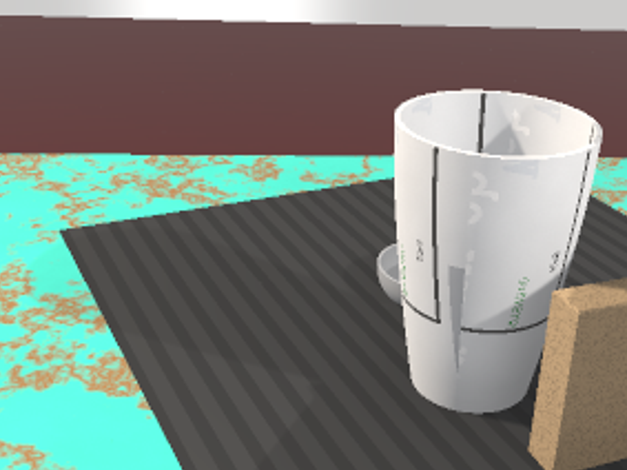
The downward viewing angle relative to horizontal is 26°.
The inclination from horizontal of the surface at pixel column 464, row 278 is 83°.
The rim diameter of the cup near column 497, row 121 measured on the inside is 8 cm.
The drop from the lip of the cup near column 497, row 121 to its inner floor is 12 cm.
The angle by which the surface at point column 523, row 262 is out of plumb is 6°.
